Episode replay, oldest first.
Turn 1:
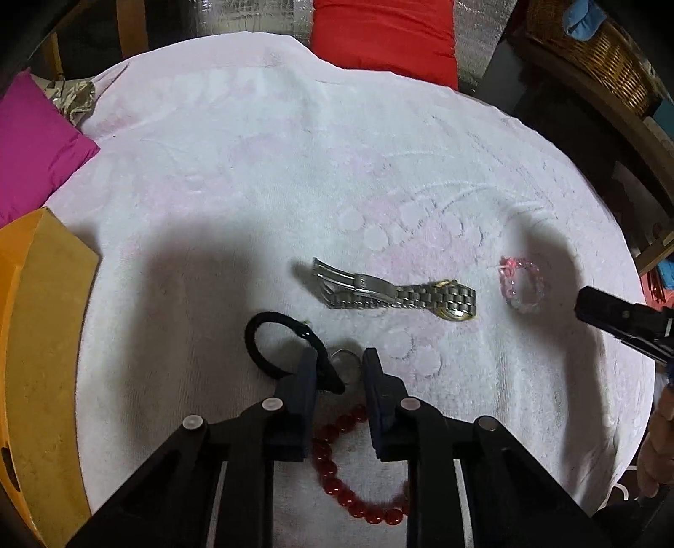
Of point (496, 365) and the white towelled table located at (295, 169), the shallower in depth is point (496, 365).
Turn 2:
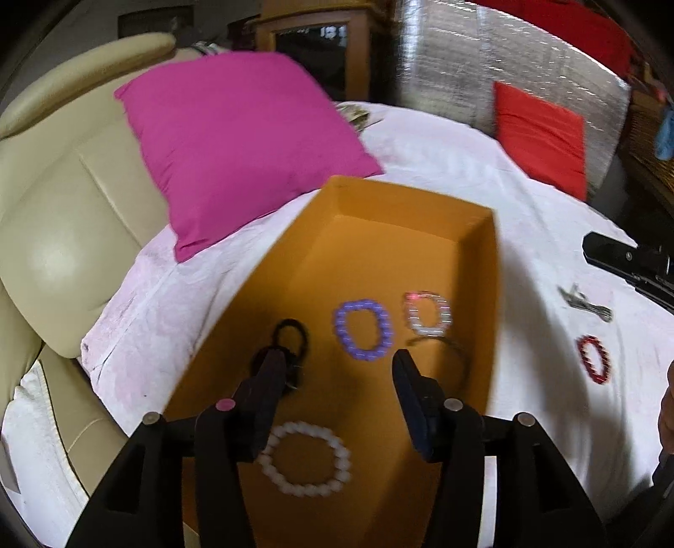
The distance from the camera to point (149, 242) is 12.1 in.
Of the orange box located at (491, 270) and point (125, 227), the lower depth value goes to the orange box located at (491, 270).
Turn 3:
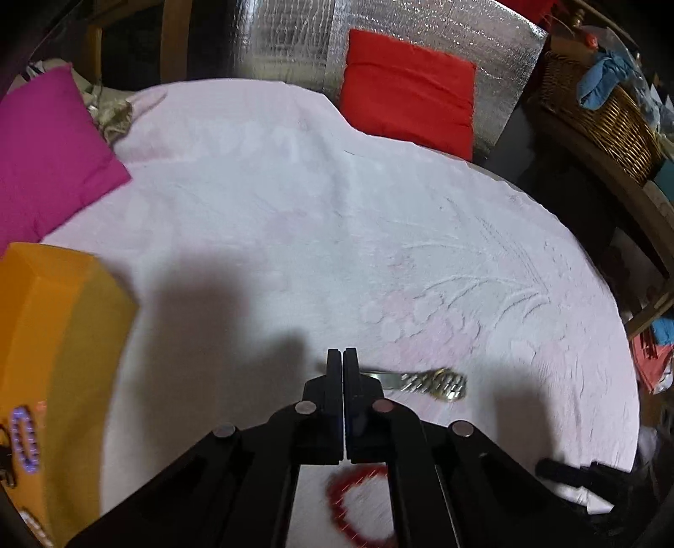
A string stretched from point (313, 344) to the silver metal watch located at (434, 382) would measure 3.6 in.
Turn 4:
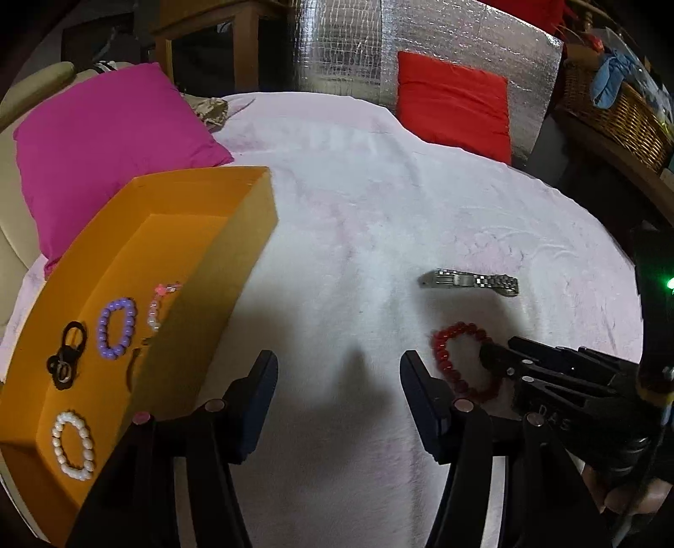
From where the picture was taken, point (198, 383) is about 5.8 in away.
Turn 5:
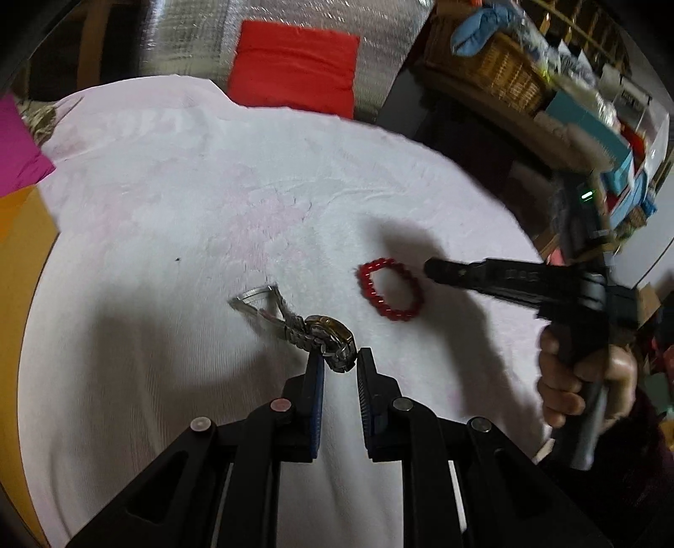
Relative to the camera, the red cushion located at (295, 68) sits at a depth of 21.5 in.
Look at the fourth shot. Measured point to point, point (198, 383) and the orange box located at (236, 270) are 3.4 in apart.
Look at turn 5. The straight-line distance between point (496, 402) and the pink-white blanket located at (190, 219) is 12.6 in.
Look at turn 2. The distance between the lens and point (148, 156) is 9.9 in.
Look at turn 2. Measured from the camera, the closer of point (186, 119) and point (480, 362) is point (480, 362).
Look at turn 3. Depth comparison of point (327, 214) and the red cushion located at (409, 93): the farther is the red cushion located at (409, 93).
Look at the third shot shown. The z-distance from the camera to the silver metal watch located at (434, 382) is 6.6 in.
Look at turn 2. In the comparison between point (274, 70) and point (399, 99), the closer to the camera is point (274, 70).
